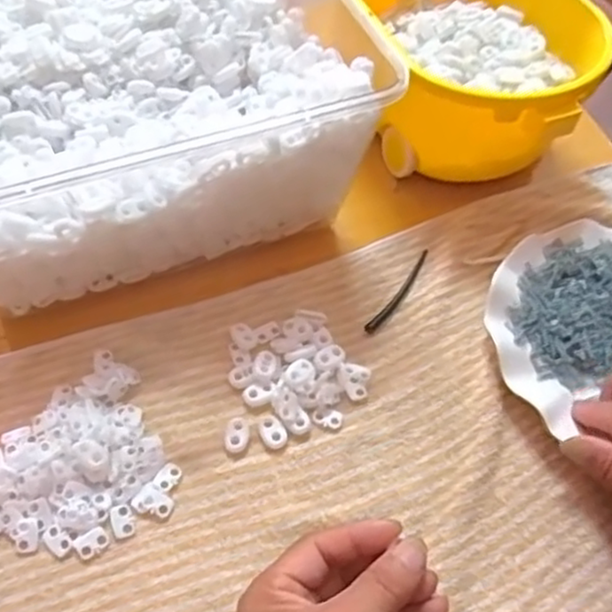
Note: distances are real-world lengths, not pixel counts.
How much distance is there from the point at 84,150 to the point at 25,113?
0.186 ft

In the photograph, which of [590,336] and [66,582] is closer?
[66,582]

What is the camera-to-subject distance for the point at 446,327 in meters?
0.480

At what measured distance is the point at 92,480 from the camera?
0.393 meters

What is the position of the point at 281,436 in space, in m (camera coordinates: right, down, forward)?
(-0.016, 0.081, 0.421)

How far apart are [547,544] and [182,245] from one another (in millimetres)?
292

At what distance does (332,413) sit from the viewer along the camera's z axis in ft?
1.433

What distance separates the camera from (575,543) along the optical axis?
0.406 m

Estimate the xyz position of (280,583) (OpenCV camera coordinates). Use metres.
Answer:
(-0.012, 0.133, 0.325)

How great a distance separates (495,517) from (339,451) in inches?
3.90

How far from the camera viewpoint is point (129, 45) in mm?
482

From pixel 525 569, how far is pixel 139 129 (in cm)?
36.4

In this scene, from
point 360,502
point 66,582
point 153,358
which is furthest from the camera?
point 153,358

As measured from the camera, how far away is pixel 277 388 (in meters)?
0.437

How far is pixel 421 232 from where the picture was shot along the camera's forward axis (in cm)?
52.6

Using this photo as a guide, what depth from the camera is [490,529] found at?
1.343 feet

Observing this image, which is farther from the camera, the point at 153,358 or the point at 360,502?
the point at 153,358

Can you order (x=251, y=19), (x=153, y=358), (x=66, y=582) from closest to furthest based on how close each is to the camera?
(x=66, y=582), (x=153, y=358), (x=251, y=19)

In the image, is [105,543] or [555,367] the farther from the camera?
[555,367]

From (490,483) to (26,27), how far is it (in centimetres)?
44.1

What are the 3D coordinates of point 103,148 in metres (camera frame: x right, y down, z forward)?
(-0.131, -0.102, 0.435)

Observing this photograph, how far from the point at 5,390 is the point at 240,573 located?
18.9 cm

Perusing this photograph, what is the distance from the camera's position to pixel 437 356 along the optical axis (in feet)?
1.531
